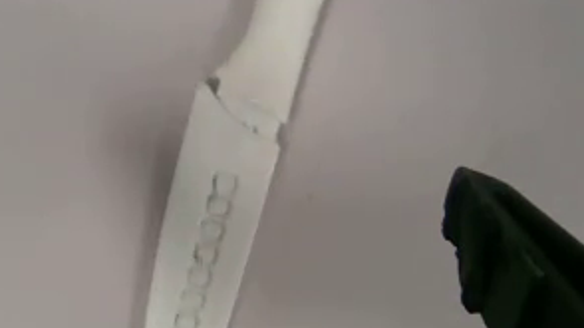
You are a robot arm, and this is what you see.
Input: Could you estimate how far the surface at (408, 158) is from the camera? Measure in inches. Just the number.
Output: 7.1
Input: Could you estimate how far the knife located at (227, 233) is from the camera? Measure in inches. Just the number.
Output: 6.9
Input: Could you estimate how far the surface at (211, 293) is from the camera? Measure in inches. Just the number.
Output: 7.0
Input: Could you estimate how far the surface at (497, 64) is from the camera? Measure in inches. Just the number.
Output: 7.1
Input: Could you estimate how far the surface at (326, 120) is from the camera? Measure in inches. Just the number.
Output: 6.9
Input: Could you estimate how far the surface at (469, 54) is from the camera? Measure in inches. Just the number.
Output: 7.0
